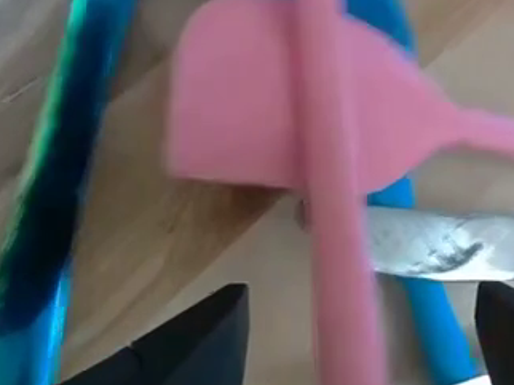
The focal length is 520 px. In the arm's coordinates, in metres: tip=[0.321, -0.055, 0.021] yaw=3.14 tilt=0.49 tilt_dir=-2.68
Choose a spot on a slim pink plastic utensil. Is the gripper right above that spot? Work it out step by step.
Slim pink plastic utensil: pixel (324, 211)
Spot straight below the gripper: (367, 305)
Error right in the picture ≈ -0.009 m
Error up in the picture ≈ 0.020 m
Picture right, in the arm's axes = (cos(yaw), sin(yaw)) = (cos(3.14), sin(3.14)) = (-1.000, 0.002)
Picture up, in the arm's axes = (-sin(yaw), cos(yaw)) = (-0.002, -1.000)
Move = error right · picture right + error up · picture up = -0.009 · (-1.000, 0.002) + 0.020 · (-0.002, -1.000) = (0.009, -0.020) m
Target = tip + move = (0.321, -0.055) + (0.009, -0.020) = (0.330, -0.075) m
Length of the move = √(0.009² + (-0.020)²) = 0.022 m
Lined up (within 0.02 m)? 0.022 ≥ 0.02, so no
